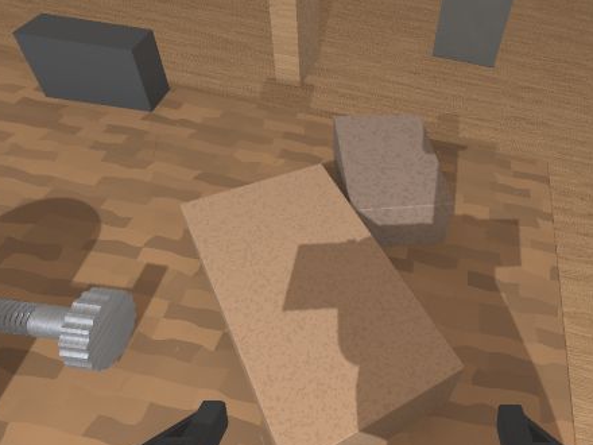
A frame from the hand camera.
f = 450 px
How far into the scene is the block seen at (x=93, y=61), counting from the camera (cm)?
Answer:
47.1 cm
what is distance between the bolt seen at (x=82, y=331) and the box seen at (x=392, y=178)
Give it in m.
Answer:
0.223 m
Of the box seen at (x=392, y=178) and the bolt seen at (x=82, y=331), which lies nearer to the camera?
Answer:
the bolt
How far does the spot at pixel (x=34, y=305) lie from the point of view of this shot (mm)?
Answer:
317 mm
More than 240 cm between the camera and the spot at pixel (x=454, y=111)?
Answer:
no
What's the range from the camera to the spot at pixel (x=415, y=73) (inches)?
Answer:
70.5 in
